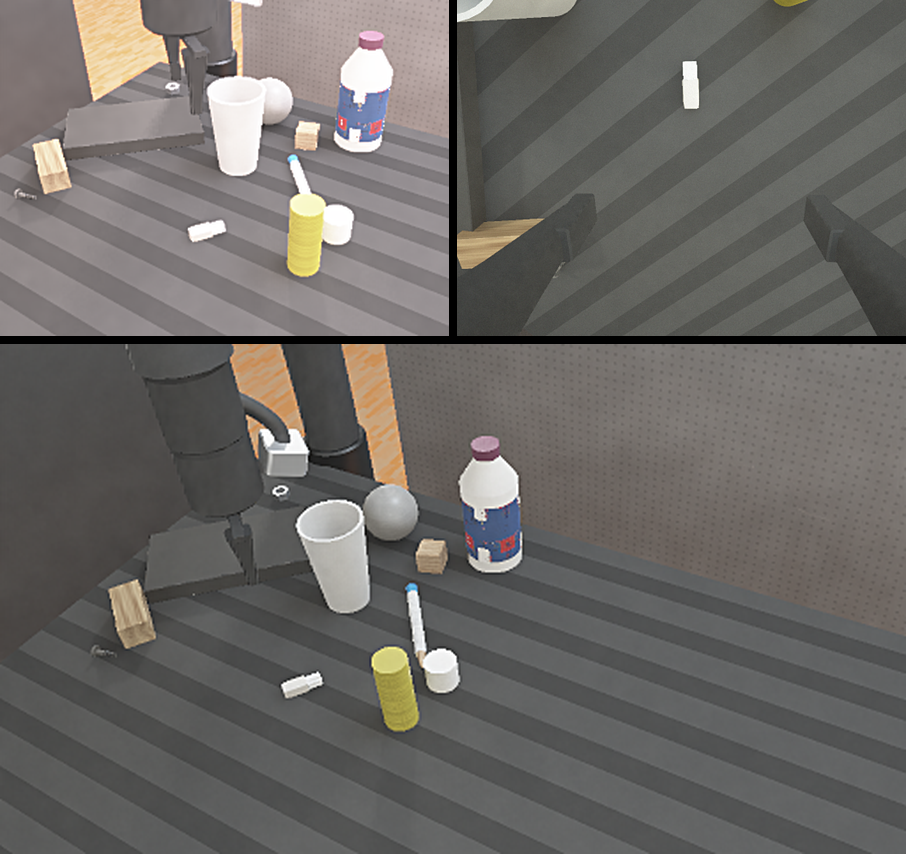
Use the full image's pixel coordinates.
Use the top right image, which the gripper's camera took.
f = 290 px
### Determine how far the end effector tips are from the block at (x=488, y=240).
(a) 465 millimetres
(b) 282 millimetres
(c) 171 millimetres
b

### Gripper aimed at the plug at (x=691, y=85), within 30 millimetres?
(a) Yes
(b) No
a

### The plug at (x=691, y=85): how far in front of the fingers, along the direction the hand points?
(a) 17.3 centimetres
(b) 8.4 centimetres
a

